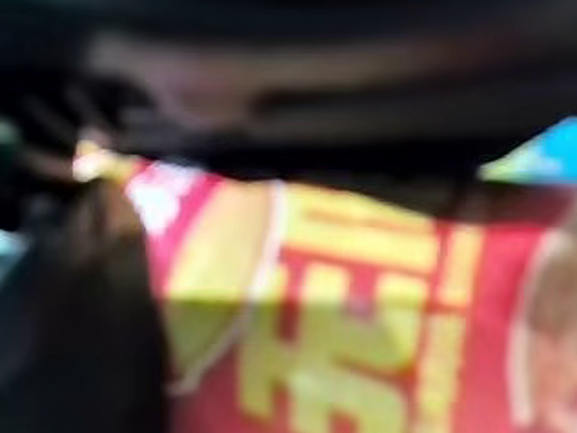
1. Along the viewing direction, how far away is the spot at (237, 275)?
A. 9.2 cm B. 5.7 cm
A
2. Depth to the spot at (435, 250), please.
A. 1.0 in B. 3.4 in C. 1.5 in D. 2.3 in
B
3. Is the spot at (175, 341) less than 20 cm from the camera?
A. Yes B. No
A
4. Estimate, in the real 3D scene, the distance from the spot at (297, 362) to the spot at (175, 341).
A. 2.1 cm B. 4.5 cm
A
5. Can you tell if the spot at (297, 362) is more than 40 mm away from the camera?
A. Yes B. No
A
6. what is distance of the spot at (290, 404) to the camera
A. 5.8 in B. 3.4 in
B
